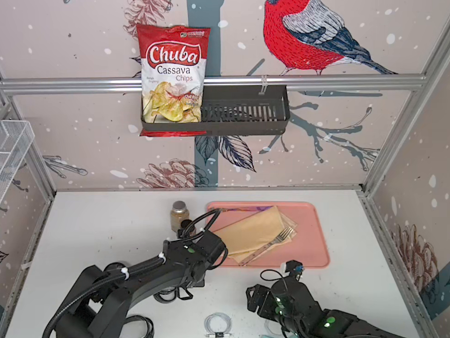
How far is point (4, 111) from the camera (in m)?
0.954
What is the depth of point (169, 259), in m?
0.642
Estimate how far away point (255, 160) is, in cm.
119.4
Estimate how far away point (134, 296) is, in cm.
53.2
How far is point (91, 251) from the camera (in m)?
1.065
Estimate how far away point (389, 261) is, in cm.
105.5
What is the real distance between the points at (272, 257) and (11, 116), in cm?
89.4
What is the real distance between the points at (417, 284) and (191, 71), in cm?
91.0
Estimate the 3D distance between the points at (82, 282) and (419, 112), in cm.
105.9
